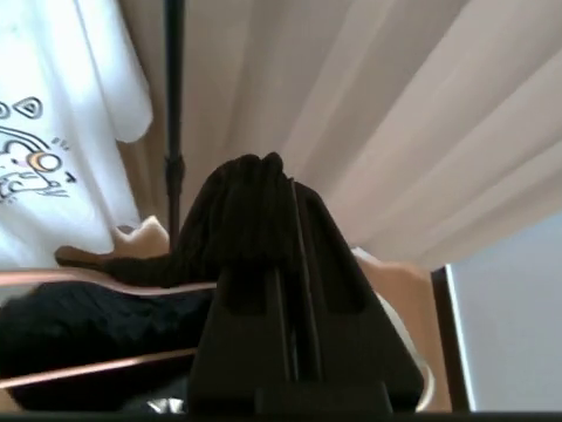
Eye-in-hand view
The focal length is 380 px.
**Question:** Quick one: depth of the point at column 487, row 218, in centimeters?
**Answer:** ~113.8 cm

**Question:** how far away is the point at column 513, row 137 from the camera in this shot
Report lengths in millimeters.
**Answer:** ~793 mm

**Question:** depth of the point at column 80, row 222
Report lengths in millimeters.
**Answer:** ~775 mm

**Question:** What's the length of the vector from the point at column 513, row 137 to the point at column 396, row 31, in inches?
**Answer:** ~14.9 in

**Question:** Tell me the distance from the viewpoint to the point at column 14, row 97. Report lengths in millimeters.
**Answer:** ~466 mm

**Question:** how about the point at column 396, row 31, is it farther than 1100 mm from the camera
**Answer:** No

